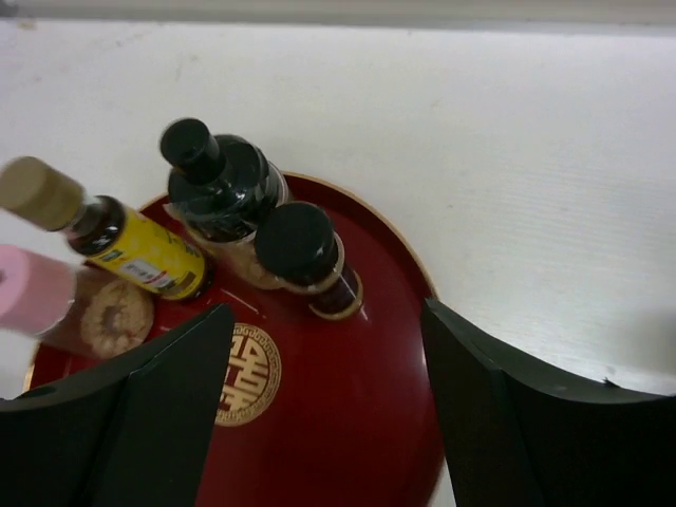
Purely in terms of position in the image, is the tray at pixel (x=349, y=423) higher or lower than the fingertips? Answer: lower
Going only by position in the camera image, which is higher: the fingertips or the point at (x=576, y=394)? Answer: the fingertips
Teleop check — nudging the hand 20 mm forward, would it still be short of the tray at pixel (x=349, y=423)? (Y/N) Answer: N
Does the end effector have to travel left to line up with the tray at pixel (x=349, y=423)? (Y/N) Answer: N
